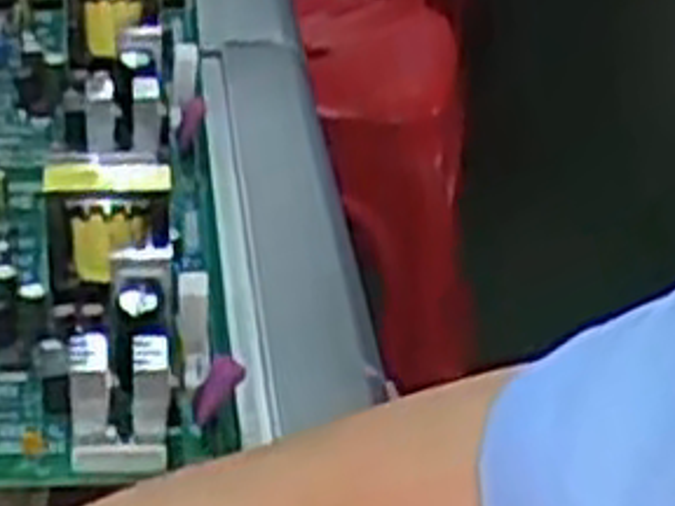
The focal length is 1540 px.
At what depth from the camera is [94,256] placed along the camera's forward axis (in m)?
0.52

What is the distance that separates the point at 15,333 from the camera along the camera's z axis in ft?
1.65

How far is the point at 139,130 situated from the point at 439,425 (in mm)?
329

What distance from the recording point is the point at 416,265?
1608 mm

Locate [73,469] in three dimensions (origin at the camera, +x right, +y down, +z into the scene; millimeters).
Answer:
(-79, 65, 457)

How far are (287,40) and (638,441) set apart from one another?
0.48 m

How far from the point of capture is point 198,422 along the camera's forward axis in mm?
471

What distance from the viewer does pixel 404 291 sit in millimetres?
1598

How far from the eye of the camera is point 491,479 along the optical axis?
0.30m

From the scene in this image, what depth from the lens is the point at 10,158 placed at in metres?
0.64

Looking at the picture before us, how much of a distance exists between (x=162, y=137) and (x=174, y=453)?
0.20 meters

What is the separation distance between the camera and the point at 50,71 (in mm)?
674

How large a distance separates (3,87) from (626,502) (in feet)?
1.53

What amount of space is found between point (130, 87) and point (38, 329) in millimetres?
151

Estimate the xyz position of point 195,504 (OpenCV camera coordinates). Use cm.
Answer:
(-3.0, 5.4, 32.5)

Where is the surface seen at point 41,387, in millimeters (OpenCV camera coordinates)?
(-94, 43, 483)

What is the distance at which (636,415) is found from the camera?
0.933 feet

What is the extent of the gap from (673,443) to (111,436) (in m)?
0.23
